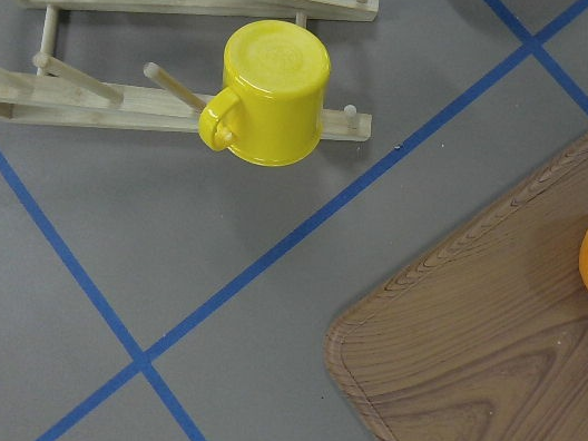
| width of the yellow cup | 6.5 cm. |
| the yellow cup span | 9.5 cm. |
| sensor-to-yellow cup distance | 31.8 cm. |
